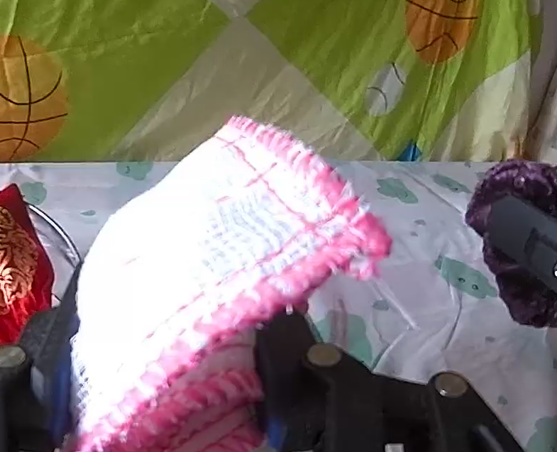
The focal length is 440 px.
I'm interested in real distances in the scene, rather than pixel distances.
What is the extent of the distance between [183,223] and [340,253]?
3.3 centimetres

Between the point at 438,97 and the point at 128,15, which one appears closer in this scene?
the point at 128,15

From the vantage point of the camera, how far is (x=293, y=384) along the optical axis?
0.270 ft

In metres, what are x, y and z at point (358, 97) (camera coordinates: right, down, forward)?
(0.105, -0.155, 0.522)

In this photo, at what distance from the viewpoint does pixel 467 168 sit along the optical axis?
0.59m

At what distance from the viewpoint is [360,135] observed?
21.52 inches

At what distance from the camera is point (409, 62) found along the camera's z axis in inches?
20.44

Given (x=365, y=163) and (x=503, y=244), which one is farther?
(x=365, y=163)

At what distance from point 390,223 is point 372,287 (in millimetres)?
113

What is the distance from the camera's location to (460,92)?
0.57 m

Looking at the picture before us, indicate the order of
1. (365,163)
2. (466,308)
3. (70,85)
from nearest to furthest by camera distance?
(466,308)
(70,85)
(365,163)

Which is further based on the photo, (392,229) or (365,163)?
(365,163)

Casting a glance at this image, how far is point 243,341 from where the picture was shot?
0.09m

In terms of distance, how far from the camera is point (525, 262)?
5.17 inches

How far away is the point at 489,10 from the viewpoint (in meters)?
0.52

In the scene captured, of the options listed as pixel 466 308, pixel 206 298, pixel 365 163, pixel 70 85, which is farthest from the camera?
pixel 365 163

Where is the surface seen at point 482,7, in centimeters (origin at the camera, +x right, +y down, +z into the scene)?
(31.2, -28.6, 51.5)

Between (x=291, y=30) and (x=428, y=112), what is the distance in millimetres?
236

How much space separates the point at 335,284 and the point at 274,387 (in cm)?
23.5

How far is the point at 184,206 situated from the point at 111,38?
356mm

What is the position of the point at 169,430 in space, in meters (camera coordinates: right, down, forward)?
(-0.018, 0.040, 0.075)

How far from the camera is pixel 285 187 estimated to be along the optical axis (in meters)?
0.09

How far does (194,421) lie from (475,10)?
0.62m
